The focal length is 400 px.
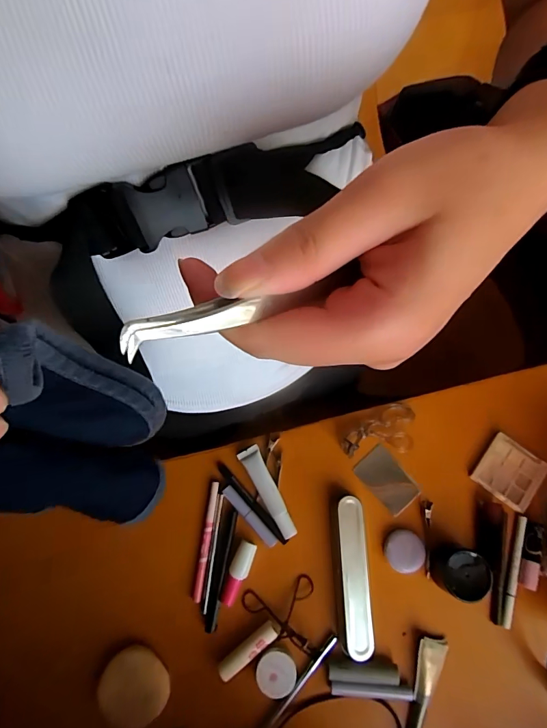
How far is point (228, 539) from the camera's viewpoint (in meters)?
0.48

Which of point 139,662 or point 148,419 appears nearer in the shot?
point 148,419

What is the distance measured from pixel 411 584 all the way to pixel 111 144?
0.52m

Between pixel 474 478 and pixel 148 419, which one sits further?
pixel 474 478

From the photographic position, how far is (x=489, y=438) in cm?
51.8

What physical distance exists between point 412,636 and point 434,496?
15.8 cm

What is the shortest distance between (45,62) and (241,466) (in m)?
0.43

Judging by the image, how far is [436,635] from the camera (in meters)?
0.46

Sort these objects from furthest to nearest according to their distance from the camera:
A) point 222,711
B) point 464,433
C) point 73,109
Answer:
point 464,433 → point 222,711 → point 73,109

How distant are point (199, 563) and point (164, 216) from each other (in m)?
0.41

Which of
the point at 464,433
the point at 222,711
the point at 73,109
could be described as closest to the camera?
the point at 73,109

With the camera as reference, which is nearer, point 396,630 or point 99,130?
point 99,130

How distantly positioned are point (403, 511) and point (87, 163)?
47.8 cm

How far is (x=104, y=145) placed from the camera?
0.20 m

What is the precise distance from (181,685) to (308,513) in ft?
0.74

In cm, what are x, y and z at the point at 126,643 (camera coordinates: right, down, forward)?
(-16.8, 31.9, 46.0)

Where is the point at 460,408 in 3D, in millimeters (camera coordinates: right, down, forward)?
(248, 59, 535)

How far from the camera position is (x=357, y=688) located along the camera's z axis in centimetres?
43.4

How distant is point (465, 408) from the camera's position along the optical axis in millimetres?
535

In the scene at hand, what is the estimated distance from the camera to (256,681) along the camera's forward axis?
43.2 cm

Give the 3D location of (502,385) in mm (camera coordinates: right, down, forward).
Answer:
(302, 28, 531)

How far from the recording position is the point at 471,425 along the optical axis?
52.7 centimetres

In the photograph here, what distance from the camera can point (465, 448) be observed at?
518 mm
